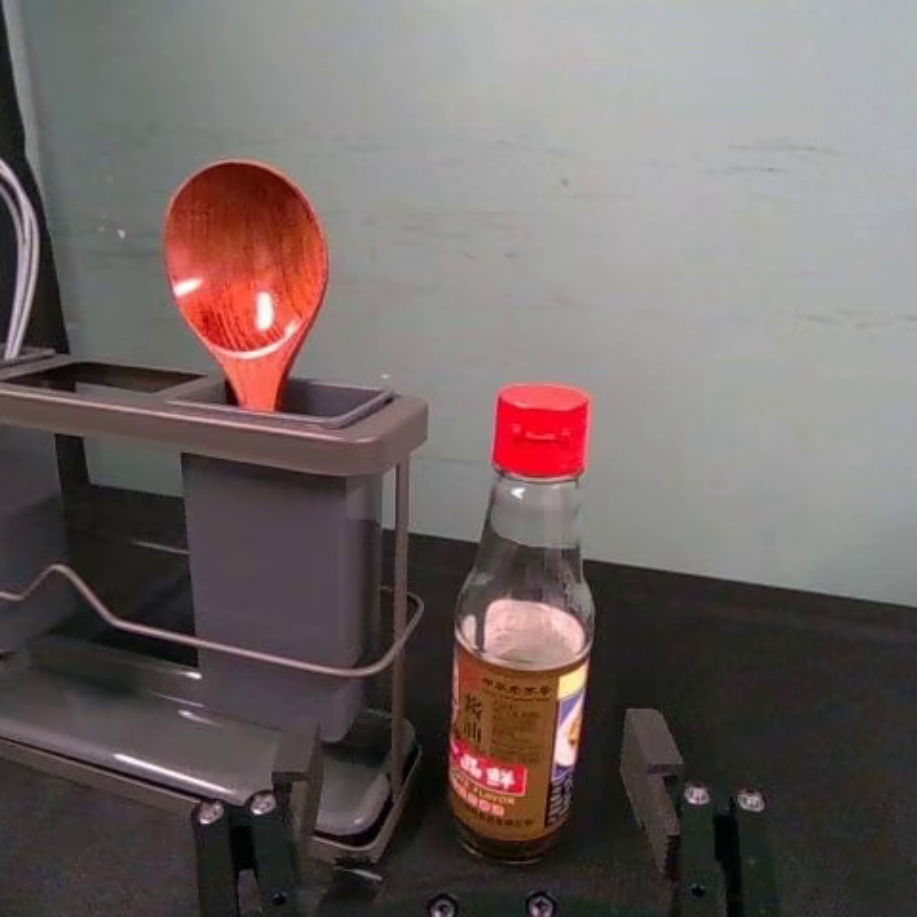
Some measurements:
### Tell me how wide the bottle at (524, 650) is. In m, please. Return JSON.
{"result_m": 0.045}

